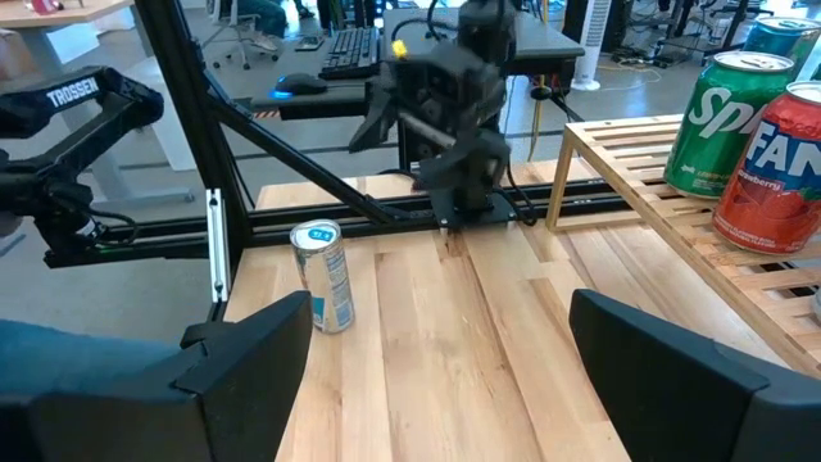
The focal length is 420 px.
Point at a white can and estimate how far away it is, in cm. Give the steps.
Location: (317, 235)
Opposite edges: (303, 282), (346, 270)
Size in pixels = √((346 - 303)² + (282 - 270)²) = 45 px
True size ≈ 4.8 cm
Distance from the camera = focal length · true size / size in pixels = 420 · 4.8 / 45 = 44.8 cm
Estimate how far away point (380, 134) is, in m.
0.46
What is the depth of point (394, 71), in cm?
45.6
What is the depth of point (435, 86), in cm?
44.2
